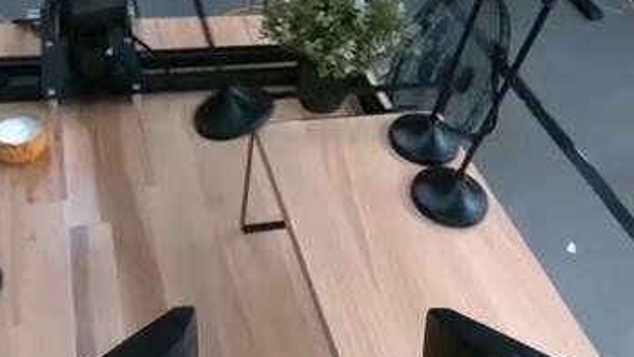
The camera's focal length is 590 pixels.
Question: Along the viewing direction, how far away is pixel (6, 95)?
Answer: 28.8 inches

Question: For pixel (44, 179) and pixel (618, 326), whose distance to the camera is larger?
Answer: pixel (618, 326)

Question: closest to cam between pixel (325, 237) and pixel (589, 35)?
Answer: pixel (325, 237)

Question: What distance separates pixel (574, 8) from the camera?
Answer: 126.4 inches

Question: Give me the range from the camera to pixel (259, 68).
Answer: 34.0 inches

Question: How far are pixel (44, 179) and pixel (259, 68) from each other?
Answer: 13.7 inches

